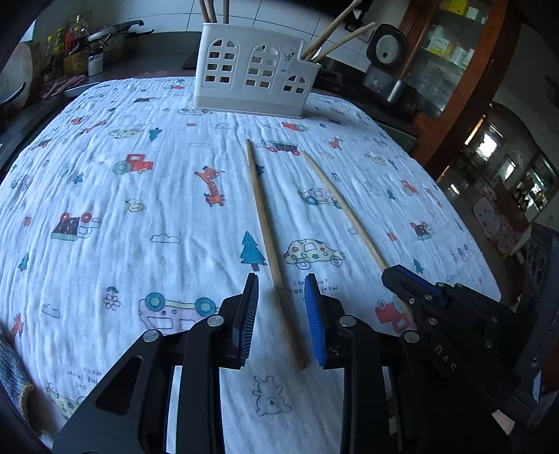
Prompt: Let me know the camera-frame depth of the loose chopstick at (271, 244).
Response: Approx. 161mm

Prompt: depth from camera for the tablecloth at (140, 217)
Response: Approx. 142mm

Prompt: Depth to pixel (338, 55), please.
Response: Approx. 946mm

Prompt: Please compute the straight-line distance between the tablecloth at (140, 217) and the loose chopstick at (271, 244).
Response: Approx. 106mm

